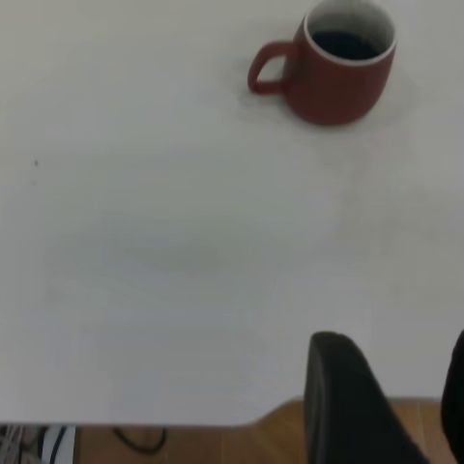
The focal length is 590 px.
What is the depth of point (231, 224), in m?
0.523
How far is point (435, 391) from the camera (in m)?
0.458
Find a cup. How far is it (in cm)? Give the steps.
Position in the image: (339, 63)
Endpoints: (294, 37), (384, 86)
Size in the image = sqrt((384 - 294)**2 + (86 - 37)**2) = 102 px
Actual size ~ 9.4 cm
Distance = focal length * actual size / size in the image = 590 * 9.4 / 102 = 54.4 cm
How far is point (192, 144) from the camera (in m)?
0.560
